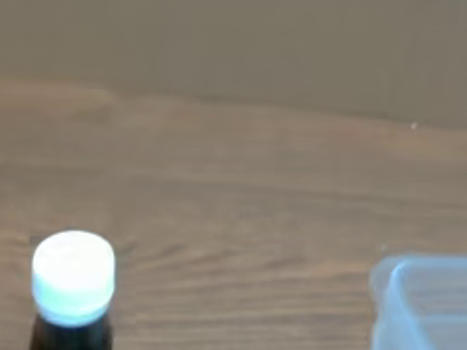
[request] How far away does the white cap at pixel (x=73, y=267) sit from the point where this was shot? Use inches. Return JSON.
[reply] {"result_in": 8.5}
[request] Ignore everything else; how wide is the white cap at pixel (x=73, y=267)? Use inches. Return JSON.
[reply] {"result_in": 1.1}
